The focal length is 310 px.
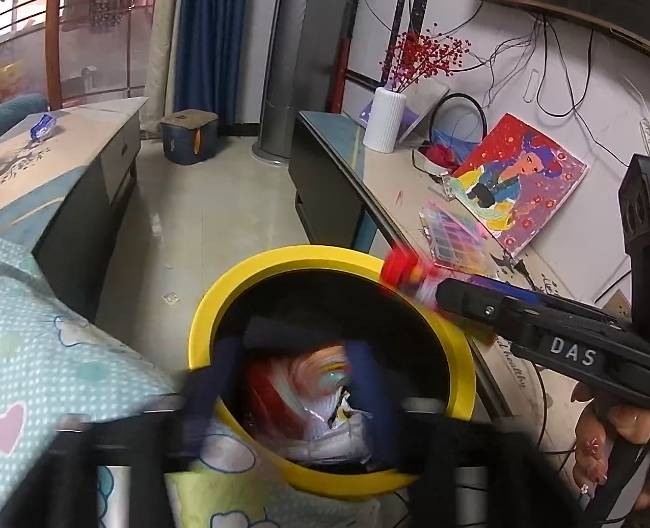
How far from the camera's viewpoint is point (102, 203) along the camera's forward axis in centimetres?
78.6

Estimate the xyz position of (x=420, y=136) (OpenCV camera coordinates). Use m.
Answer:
(0.344, -0.446, 1.009)

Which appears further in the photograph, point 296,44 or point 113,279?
point 296,44

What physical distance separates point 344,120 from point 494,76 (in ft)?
1.974

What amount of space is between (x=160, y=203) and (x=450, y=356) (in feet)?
4.285

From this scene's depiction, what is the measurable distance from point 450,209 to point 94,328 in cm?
73.4

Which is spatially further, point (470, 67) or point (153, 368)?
point (470, 67)

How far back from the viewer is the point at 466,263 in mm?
518

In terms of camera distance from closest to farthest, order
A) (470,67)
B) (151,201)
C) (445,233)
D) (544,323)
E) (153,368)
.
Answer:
1. (544,323)
2. (153,368)
3. (445,233)
4. (470,67)
5. (151,201)

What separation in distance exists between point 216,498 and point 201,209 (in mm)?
1281

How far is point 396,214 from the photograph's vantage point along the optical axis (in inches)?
24.89

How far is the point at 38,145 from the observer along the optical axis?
64.8 cm

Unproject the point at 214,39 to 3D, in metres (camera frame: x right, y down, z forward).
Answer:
(-0.588, -1.280, 1.357)

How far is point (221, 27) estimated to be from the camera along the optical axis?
52.02 inches

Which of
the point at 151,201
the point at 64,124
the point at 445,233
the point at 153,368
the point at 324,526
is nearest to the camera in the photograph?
the point at 324,526

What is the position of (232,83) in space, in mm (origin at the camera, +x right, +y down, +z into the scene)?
(-533, -1094, 1602)

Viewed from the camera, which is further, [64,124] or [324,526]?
[64,124]

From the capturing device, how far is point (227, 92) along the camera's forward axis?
1641 millimetres

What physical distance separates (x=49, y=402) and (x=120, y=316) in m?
0.802

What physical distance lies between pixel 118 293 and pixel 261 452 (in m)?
0.911

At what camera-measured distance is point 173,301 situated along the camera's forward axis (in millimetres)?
872

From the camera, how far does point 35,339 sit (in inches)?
5.31

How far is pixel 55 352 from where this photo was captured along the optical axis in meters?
0.137
